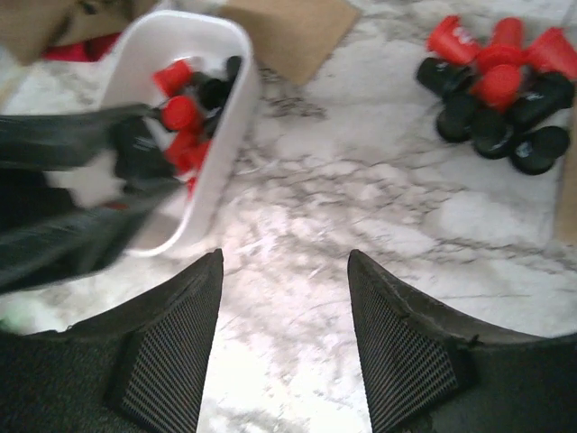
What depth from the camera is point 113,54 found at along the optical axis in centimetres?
46.8

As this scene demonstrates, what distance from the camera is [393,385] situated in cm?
8.6

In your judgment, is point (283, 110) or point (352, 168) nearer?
point (352, 168)

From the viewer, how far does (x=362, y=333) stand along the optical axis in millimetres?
119

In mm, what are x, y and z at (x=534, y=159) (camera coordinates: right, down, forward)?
(195, -47, 281)

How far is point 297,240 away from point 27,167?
0.746 ft

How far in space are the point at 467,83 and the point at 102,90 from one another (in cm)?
36.4

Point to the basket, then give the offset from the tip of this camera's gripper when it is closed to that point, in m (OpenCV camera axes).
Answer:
(185,113), offset (-0.103, -0.127, 0.215)

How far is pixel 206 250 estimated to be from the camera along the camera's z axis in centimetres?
38.4

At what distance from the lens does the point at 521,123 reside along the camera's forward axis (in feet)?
0.958

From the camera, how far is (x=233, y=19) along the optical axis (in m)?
0.411

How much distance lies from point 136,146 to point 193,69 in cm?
26.7

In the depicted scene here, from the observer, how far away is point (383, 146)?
0.344 m

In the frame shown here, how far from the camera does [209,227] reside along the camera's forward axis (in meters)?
0.387

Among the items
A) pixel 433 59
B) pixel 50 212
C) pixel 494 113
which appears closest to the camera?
pixel 50 212

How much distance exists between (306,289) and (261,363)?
86 mm

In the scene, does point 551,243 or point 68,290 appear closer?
point 551,243

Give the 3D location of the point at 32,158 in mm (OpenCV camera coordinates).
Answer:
(-139, -32, 189)
